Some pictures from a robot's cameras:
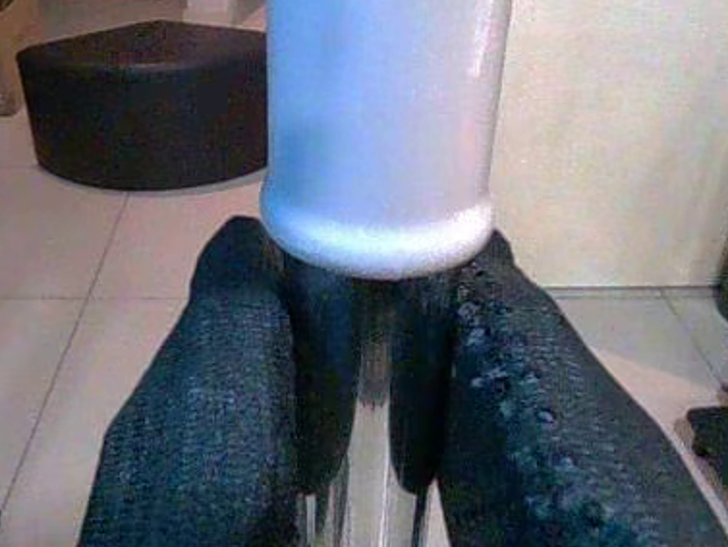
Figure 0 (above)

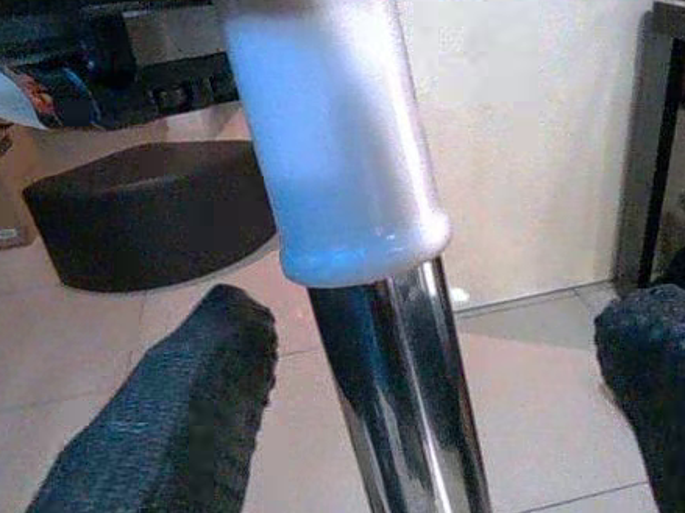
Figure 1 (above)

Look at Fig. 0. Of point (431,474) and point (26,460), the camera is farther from point (26,460).
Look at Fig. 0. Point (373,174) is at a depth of 0.067 meters.
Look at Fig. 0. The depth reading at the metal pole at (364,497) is 0.088 meters.
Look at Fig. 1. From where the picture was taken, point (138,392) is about 0.075 meters away.
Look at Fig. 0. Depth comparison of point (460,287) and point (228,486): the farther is point (460,287).
